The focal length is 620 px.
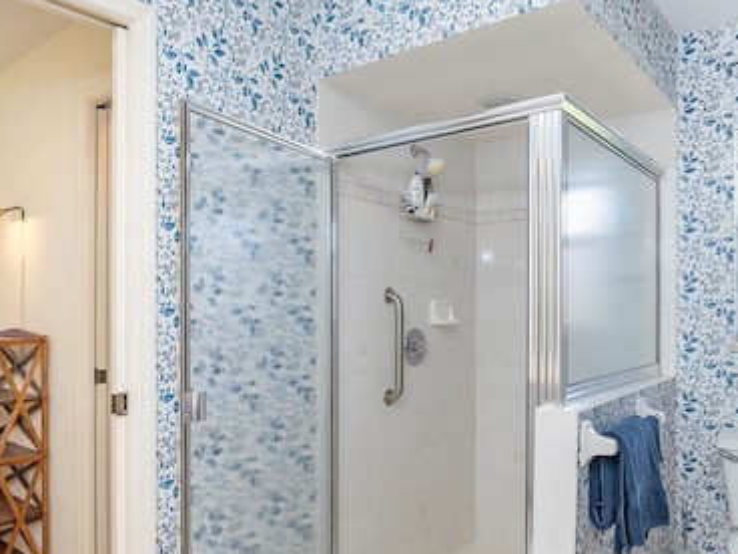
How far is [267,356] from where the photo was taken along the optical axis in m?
2.12

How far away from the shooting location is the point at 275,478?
214 centimetres

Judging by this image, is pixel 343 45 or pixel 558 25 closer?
pixel 558 25

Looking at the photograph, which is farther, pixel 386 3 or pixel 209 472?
pixel 386 3

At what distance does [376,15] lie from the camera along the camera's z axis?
237cm

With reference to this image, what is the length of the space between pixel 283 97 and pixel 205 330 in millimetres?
1000

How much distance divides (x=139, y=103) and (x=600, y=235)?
1.60m

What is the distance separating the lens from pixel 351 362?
8.37ft

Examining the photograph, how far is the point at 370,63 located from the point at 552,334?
1.21m

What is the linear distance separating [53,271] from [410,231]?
1.65 meters

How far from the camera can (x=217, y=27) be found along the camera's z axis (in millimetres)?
2119

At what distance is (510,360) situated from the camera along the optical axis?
3.26 meters

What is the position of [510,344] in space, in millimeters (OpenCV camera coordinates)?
(733, 356, 3256)

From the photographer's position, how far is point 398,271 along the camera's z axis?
9.23 feet

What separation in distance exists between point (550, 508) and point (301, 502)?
91cm

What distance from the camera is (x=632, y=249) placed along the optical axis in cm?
257

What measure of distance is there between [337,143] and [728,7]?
1.67 m

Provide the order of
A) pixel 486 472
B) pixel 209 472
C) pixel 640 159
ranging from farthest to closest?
pixel 486 472 > pixel 640 159 > pixel 209 472

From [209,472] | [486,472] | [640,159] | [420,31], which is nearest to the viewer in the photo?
[209,472]

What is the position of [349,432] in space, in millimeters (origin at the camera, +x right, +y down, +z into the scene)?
(-82, 645, 2537)

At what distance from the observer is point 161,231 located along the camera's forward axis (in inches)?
74.7

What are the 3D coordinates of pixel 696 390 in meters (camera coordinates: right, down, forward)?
(1.45, 0.51, 2.78)

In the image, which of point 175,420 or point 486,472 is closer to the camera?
point 175,420
